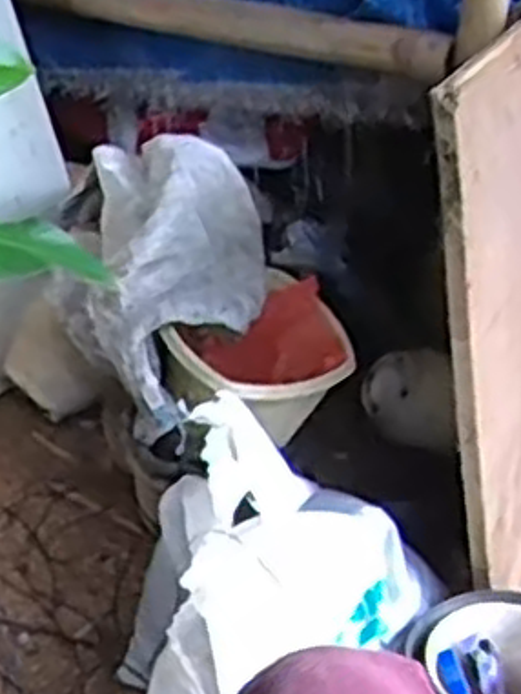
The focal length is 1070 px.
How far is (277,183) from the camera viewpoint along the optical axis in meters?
1.844

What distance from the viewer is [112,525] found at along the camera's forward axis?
1457 mm

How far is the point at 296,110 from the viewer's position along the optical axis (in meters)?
1.743

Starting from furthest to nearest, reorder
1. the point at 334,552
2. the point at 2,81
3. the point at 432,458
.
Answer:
the point at 432,458 > the point at 334,552 > the point at 2,81

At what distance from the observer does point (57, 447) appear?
158.8cm

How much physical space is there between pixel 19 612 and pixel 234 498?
0.469 m

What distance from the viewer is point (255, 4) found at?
1.601 meters

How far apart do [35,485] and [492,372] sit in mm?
726

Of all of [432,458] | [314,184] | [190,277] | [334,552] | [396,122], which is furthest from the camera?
[314,184]

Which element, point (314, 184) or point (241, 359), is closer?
point (241, 359)

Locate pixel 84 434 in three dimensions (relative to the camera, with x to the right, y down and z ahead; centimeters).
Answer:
(-26.3, 13.2, 161.8)

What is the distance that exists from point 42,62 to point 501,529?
1.242 meters

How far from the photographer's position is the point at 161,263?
1.229 meters

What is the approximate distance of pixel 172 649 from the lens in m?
0.990

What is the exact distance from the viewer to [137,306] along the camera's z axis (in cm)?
119.4

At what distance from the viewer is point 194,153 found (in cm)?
134.8

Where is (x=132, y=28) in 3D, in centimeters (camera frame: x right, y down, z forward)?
(-20.5, -50.9, 180.6)

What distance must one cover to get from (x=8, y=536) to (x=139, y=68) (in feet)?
2.803

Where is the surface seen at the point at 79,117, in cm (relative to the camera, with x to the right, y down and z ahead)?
(-33.2, -41.8, 205.2)

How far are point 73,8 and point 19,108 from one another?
191mm

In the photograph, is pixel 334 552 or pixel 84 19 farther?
pixel 84 19

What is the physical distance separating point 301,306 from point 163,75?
2.283ft

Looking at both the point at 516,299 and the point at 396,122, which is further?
the point at 396,122
